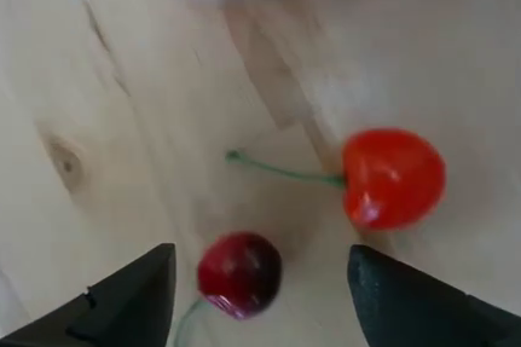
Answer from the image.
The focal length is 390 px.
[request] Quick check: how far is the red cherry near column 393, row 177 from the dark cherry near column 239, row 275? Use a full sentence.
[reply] The distance of the red cherry near column 393, row 177 from the dark cherry near column 239, row 275 is about 4.5 cm.
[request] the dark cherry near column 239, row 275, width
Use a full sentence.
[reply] To grasp the dark cherry near column 239, row 275, the gripper must open about 2.2 cm.
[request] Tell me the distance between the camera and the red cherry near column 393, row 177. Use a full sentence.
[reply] The estimated depth of the red cherry near column 393, row 177 from the camera is 9.3 cm.
